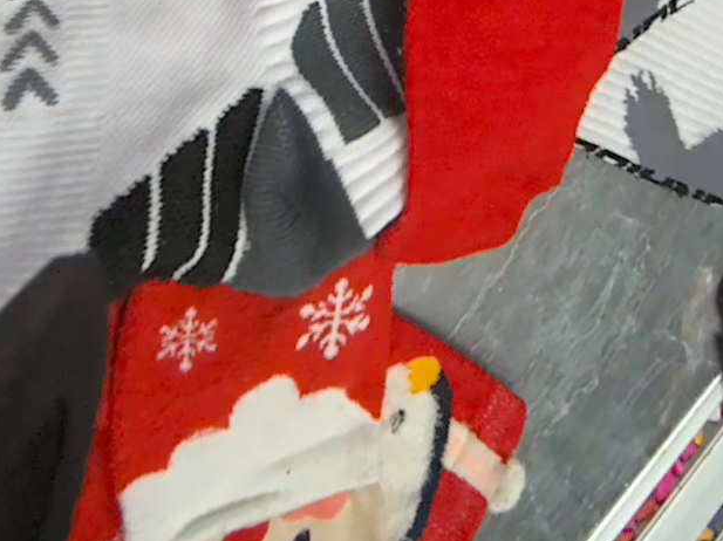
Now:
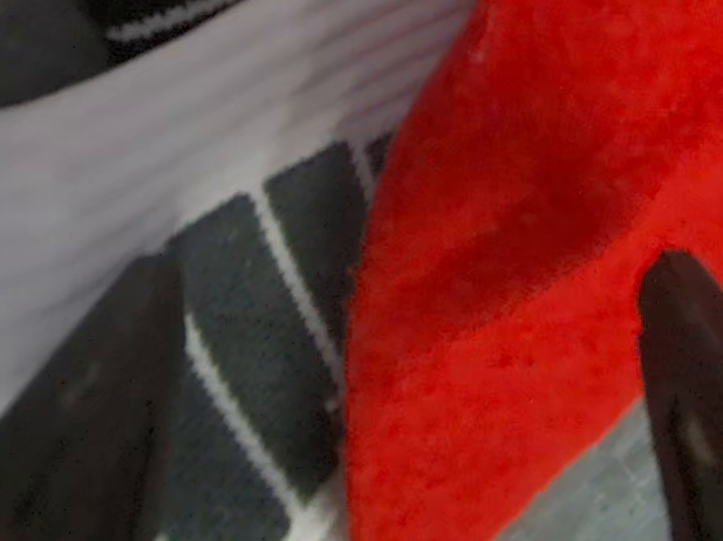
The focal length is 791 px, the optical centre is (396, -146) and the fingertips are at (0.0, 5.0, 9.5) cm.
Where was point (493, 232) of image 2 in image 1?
out of view
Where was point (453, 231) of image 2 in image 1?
out of view
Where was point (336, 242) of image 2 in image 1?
[392, 7]
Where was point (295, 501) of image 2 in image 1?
[381, 115]
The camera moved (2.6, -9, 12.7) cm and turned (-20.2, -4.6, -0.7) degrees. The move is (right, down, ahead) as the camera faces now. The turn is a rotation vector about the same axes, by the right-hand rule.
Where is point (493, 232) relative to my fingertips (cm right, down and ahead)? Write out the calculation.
Same point in image 1: out of view, so can't triangulate
Estimated depth ≈ 9.8 cm
Right of the camera ≈ 1.2 cm
Down from the camera ≈ 4.4 cm
Offset = (right, down, depth) − fingertips = (1.2, 4.4, 9.8) − (0.0, 5.0, 9.5) = (1.2, -0.6, 0.3) cm
Between the fingers? maybe
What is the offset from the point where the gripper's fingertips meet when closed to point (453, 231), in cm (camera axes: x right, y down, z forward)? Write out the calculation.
Same point in image 1: out of view, so can't triangulate
Estimated depth ≈ 9.7 cm
Right of the camera ≈ 0.7 cm
Down from the camera ≈ 4.3 cm
Offset = (right, down, depth) − fingertips = (0.7, 4.3, 9.7) − (0.0, 5.0, 9.5) = (0.7, -0.7, 0.2) cm
Between the fingers? yes
